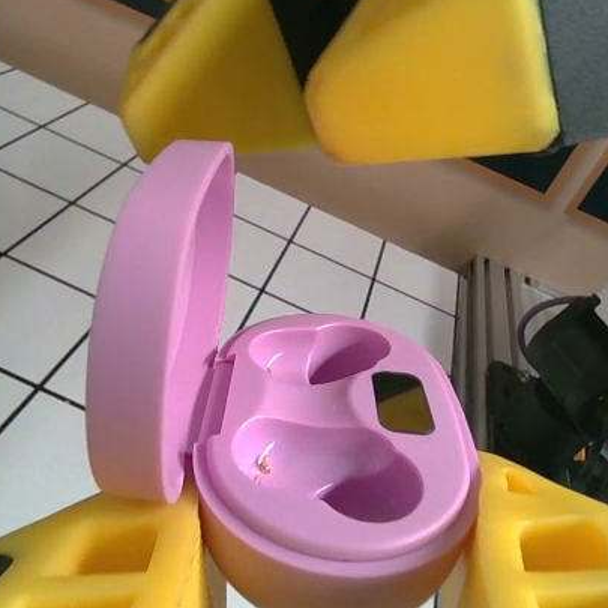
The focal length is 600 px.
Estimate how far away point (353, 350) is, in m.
0.11
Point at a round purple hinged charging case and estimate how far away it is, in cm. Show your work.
Pixel: (340, 517)
Edge pixels: (107, 255), (431, 593)
Span in pixels = √((431 - 107)² + (593 - 255)²) = 468 px
True span ≈ 5.5 cm
Distance from the camera = focal length · true span / span in pixels = 600 · 5.5 / 468 = 7.1 cm
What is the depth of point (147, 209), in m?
0.07
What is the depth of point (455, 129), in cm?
9.5
